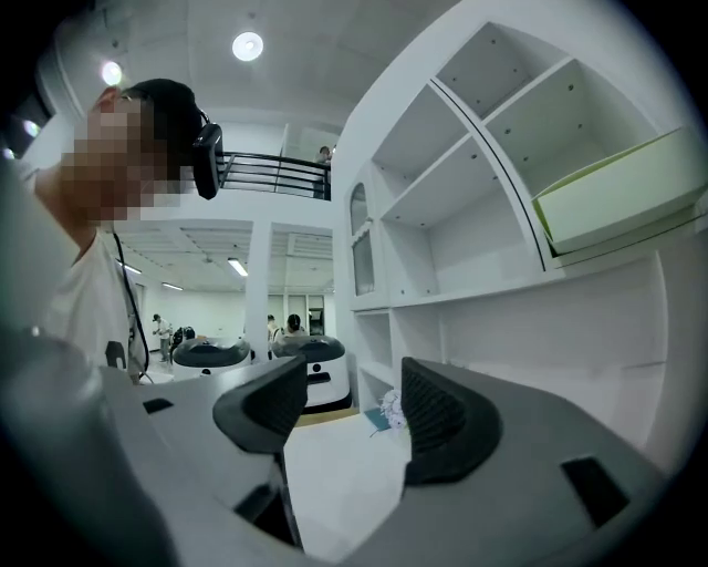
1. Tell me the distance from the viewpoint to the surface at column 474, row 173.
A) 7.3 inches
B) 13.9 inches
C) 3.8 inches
B
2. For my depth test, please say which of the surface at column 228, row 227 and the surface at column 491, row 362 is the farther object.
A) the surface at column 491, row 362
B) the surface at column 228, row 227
B
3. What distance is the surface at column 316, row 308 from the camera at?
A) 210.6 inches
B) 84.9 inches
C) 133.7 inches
A
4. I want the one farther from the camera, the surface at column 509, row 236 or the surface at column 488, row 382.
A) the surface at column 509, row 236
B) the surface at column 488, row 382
A
